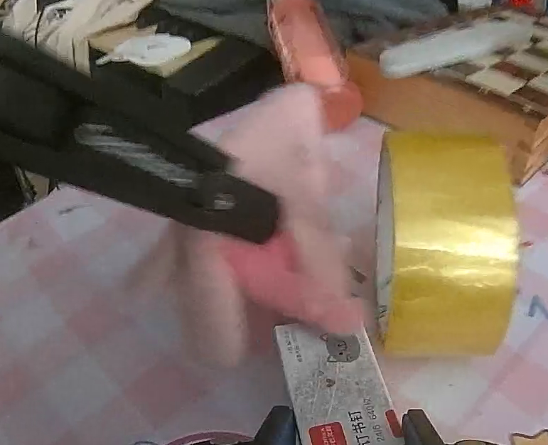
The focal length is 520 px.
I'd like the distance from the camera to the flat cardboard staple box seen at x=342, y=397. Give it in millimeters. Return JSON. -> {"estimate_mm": 133}
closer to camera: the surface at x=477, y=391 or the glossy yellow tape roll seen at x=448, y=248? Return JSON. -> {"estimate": "glossy yellow tape roll seen at x=448, y=248"}
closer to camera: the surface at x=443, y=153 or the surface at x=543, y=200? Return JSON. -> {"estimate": "surface at x=443, y=153"}
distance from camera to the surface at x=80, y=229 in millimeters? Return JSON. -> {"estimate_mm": 286}
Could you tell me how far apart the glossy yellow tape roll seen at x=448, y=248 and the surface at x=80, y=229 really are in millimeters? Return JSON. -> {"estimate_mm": 206}
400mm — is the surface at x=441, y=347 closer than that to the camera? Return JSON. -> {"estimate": true}
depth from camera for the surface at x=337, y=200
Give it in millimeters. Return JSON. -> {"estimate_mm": 292}
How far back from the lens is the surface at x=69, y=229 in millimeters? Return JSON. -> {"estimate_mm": 287}
